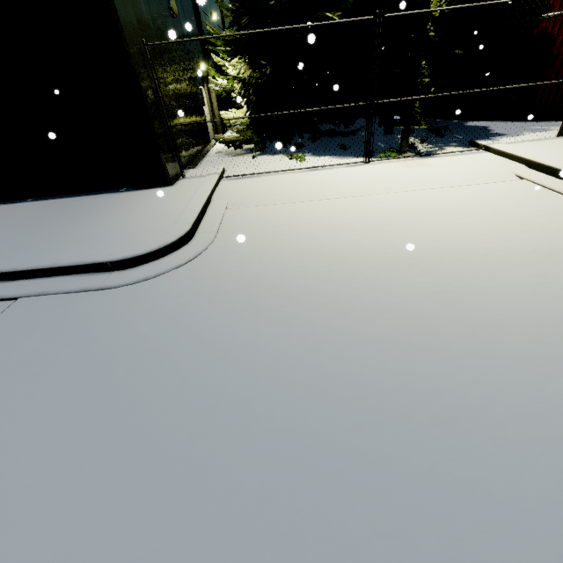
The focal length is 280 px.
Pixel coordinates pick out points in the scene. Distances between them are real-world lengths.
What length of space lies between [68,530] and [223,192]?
639 centimetres

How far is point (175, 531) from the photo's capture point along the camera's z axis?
5.90ft

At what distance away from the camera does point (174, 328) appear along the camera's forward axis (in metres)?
3.34

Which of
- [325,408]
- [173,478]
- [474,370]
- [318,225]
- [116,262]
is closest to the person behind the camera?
[173,478]

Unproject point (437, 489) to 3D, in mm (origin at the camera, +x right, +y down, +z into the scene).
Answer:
(1028, 1369, 1853)

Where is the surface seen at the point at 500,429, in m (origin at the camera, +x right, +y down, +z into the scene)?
(1.64, 1.11, 2.11)

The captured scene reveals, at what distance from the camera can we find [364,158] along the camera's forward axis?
27.2 ft

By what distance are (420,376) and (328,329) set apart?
98 centimetres

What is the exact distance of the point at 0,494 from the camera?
207 cm

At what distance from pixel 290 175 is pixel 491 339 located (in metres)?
6.21

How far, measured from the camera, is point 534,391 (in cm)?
231

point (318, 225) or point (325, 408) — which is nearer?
point (325, 408)

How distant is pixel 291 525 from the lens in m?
1.77

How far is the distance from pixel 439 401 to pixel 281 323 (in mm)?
1677

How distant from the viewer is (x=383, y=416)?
2271 millimetres

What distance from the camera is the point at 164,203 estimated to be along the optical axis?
6.25 meters

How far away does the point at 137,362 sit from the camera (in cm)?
296

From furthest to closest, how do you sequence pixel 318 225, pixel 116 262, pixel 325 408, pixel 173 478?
1. pixel 318 225
2. pixel 116 262
3. pixel 325 408
4. pixel 173 478

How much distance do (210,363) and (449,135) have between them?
11.2 meters

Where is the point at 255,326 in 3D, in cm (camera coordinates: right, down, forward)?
(-30, 52, 323)

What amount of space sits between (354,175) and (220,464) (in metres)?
6.80

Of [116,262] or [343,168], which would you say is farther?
[343,168]
